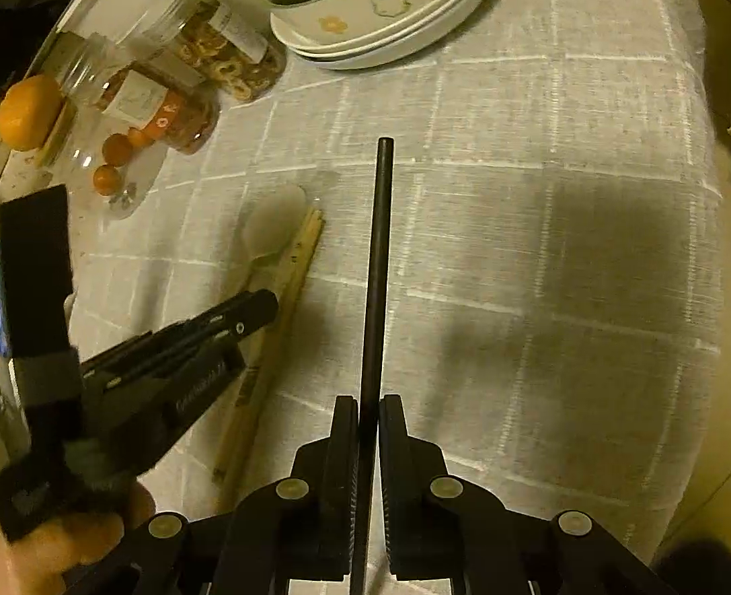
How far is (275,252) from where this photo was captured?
0.261 m

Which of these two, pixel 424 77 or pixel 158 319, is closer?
pixel 424 77

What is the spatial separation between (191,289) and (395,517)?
0.279m

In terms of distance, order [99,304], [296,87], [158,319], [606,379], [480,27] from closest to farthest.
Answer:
[606,379], [480,27], [296,87], [158,319], [99,304]

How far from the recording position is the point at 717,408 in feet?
0.401

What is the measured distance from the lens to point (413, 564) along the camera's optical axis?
63 millimetres

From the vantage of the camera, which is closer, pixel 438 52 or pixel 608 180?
pixel 608 180

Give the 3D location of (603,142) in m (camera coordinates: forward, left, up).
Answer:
(0.167, -0.115, 0.076)

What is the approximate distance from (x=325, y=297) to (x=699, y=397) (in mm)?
198

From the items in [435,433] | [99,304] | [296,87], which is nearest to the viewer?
[435,433]

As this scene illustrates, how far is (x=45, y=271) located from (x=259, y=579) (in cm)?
11.4

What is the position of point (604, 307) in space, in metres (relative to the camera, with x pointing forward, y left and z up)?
(0.157, -0.103, -0.004)

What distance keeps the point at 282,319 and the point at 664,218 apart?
0.212 metres

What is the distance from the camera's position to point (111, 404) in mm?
115

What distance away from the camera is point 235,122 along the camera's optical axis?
32.5cm

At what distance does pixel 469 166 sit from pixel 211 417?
22.9 cm

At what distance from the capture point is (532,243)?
180 mm

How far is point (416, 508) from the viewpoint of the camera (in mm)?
71

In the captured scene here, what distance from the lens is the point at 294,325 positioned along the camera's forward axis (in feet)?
0.797

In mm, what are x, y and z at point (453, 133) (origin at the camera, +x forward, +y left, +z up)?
(212, -48, 90)

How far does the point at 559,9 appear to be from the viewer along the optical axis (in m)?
0.188

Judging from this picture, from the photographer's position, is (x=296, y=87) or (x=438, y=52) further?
(x=296, y=87)

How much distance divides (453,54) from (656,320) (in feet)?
0.630
